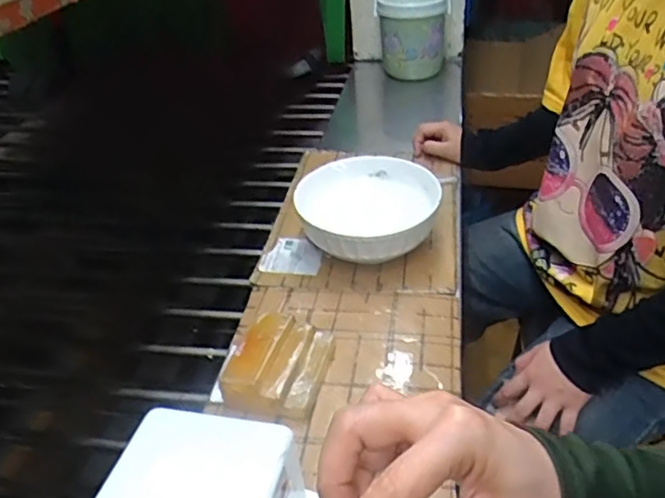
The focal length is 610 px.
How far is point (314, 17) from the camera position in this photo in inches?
53.90

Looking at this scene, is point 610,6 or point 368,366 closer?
point 368,366

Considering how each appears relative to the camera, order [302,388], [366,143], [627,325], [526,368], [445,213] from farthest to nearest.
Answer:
[366,143]
[445,213]
[526,368]
[627,325]
[302,388]

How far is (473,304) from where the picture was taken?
0.984m

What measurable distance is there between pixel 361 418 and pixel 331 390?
33.1 centimetres

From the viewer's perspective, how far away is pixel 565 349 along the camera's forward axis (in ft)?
2.314

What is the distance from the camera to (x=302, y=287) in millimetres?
723

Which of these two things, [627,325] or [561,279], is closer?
[627,325]

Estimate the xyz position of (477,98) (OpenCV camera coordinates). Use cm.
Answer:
(37.0, -38.3, 153.3)

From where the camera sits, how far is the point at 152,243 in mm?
1008

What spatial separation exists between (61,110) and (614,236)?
1272 millimetres

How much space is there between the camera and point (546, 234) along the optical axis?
2.613 feet

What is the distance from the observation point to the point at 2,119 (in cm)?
142.0

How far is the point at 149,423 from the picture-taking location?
442 mm

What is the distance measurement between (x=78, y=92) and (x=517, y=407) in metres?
1.324

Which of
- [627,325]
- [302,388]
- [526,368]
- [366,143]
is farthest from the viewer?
[366,143]

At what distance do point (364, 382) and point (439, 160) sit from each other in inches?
18.30

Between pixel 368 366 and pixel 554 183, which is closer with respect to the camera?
pixel 368 366

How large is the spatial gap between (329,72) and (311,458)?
3.525 feet

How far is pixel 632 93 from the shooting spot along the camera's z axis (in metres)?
0.617

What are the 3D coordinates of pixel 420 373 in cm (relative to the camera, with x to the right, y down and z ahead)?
(8.4, 11.9, 58.9)

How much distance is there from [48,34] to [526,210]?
4.070ft

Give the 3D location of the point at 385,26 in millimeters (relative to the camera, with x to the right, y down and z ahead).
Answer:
(109, -455, 1233)
